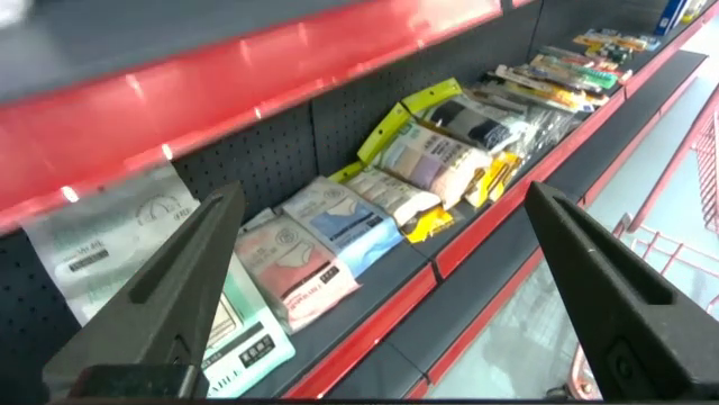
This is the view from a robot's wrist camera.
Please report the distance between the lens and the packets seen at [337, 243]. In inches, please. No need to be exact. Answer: Approx. 23 in
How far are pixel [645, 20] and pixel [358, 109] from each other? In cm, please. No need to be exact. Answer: Approx. 135 cm
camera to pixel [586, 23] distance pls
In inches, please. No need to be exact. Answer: Approx. 54 in
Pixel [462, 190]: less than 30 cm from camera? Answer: No
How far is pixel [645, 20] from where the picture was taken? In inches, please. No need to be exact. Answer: Approx. 55 in
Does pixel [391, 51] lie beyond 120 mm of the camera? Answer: Yes
